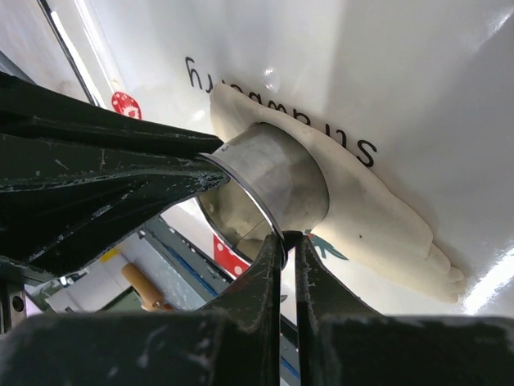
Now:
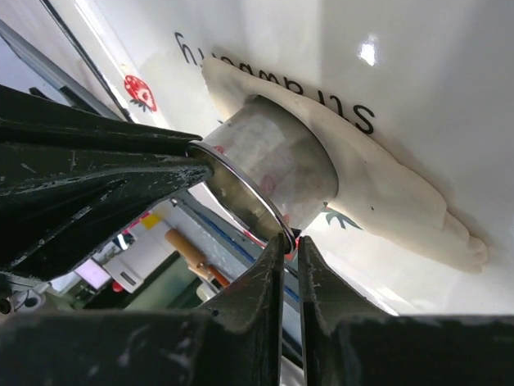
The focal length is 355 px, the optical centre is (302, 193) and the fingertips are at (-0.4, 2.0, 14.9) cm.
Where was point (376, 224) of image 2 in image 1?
[361, 252]
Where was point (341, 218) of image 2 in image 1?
[324, 247]
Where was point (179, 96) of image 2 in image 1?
[173, 116]
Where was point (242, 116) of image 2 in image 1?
[248, 137]
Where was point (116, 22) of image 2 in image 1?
[116, 44]
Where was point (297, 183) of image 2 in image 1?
[292, 202]
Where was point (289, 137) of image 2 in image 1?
[291, 159]
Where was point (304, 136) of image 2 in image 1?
[305, 160]
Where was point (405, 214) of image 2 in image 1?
[393, 243]
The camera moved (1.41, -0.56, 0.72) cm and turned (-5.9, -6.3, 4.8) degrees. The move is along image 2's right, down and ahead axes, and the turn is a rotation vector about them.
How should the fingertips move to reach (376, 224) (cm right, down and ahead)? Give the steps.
Same point in image 1: (361, 252)
Lens distortion: small
Without the rotation = (361, 252) rotated by (5.9, 6.3, -4.8) degrees = (404, 209)
Shift in x = 404 - 376 = 28 px
Pixels from centre = 404 - 302 = 102 px
Depth = (focal length · move right - pixels from centre · move ahead) / shift = (355 · 1.41 - 102 · 0.72) / 28 = (500.55 - 73.44) / 28 = 427.11 / 28 = 15.3 cm
Right of the camera = (x - centre x) · depth / focal length = (376 - 302) · 15.3 / 355 = 3.2 cm
Down from the camera = (y - centre y) · depth / focal length = (224 - 193) · 15.3 / 355 = 1.3 cm
From the fingertips = (right, down, depth) - fingertips = (3.2, 1.3, 15.3) - (-0.4, 2.0, 14.9) = (3.6, -0.7, 0.4) cm
Between the fingers? maybe
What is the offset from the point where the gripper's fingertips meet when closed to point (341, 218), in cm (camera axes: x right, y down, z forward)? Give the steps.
Same point in image 1: (324, 247)
Lens distortion: small
Without the rotation = (324, 247) rotated by (5.9, 6.3, -4.8) degrees = (366, 207)
Shift in x = 366 - 341 = 25 px
Pixels from centre = 366 - 302 = 64 px
Depth = (focal length · move right - pixels from centre · move ahead) / shift = (355 · 1.41 - 64 · 0.72) / 25 = (500.55 - 46.08) / 25 = 454.47 / 25 = 18.2 cm
Right of the camera = (x - centre x) · depth / focal length = (341 - 302) · 18.2 / 355 = 2.0 cm
Down from the camera = (y - centre y) · depth / focal length = (218 - 193) · 18.2 / 355 = 1.3 cm
From the fingertips = (right, down, depth) - fingertips = (2.0, 1.3, 18.2) - (-0.4, 2.0, 14.9) = (2.4, -0.7, 3.3) cm
Between the fingers? no
